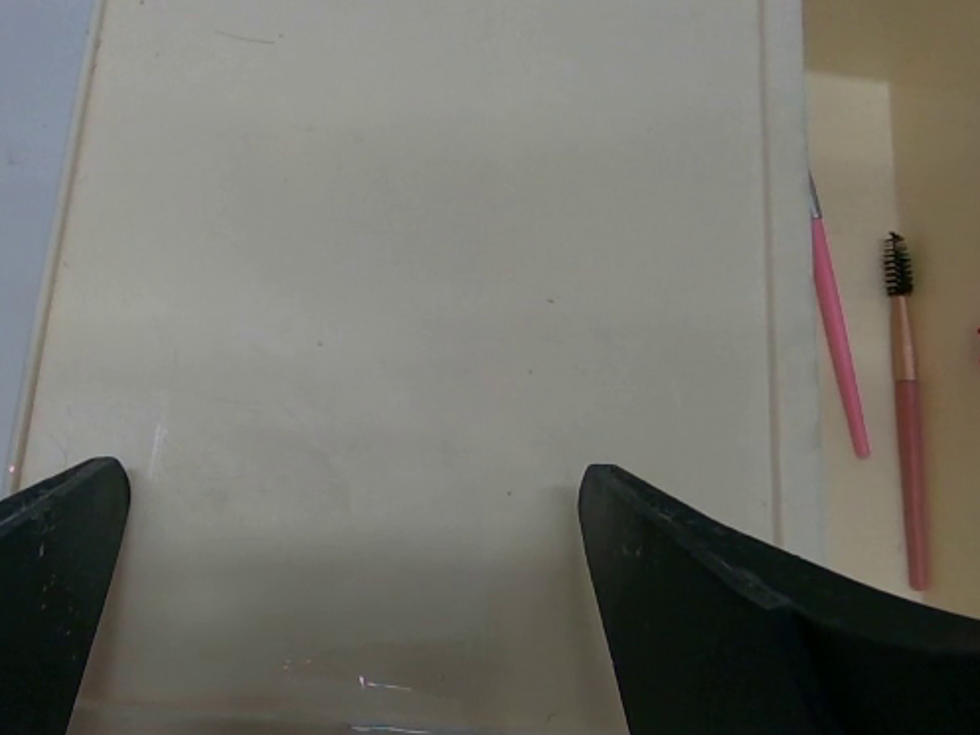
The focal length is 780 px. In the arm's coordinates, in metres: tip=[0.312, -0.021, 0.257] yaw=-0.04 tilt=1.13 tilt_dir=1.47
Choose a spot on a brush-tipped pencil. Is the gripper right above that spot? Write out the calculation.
Brush-tipped pencil: at (903, 417)
Where the gripper would land: (347, 482)
Offset right in the picture ≈ 0.185 m
Offset up in the picture ≈ 0.032 m
Picture right, in the arm's axes = (cos(yaw), sin(yaw)) = (cos(-0.04), sin(-0.04)) = (0.999, -0.040)
Picture up, in the arm's axes = (-sin(yaw), cos(yaw)) = (0.040, 0.999)
Move = offset right · picture right + offset up · picture up = 0.185 · (0.999, -0.040) + 0.032 · (0.040, 0.999) = (0.186, 0.025) m
Target = tip + move = (0.312, -0.021) + (0.186, 0.025) = (0.498, 0.004) m
Distance to move = √(0.186² + 0.025²) = 0.188 m
Lined up (within 0.02 m)? 0.188 ≥ 0.02, so no
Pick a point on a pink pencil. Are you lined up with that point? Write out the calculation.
Pink pencil: at (838, 340)
Where the gripper would land: (347, 482)
Offset right in the picture ≈ 0.163 m
Offset up in the picture ≈ 0.057 m
Picture right, in the arm's axes = (cos(yaw), sin(yaw)) = (cos(-0.04), sin(-0.04)) = (0.999, -0.040)
Picture up, in the arm's axes = (-sin(yaw), cos(yaw)) = (0.040, 0.999)
Move = offset right · picture right + offset up · picture up = 0.163 · (0.999, -0.040) + 0.057 · (0.040, 0.999) = (0.165, 0.050) m
Target = tip + move = (0.312, -0.021) + (0.165, 0.050) = (0.477, 0.029) m
Distance to move = √(0.165² + 0.050²) = 0.172 m
Lined up (within 0.02 m)? 0.172 ≥ 0.02, so no
